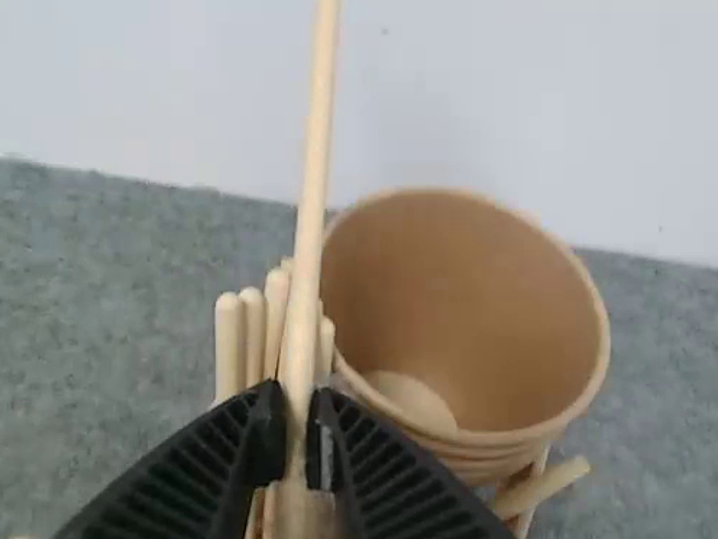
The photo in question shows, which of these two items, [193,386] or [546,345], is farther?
[193,386]

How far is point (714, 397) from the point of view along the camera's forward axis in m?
0.401

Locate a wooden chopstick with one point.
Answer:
(317, 149)

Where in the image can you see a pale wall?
[565,63]

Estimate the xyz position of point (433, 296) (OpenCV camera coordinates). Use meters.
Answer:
(0.024, 0.009, 0.208)

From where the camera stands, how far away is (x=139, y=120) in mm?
396

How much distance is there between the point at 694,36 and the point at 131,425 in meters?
0.358

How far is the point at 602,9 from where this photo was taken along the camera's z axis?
351 millimetres

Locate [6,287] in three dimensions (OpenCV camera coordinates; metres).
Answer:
(-0.188, 0.010, 0.348)

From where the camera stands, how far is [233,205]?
0.429 metres

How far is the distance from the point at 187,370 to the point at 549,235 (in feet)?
0.722

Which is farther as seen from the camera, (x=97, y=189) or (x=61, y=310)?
(x=97, y=189)

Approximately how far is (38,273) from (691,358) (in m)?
0.397

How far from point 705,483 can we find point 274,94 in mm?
324

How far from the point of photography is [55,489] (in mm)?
282

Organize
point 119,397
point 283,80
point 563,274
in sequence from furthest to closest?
point 283,80
point 119,397
point 563,274

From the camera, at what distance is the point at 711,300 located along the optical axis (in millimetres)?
464

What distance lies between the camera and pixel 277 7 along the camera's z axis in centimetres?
34.7

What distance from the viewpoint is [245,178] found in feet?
1.405
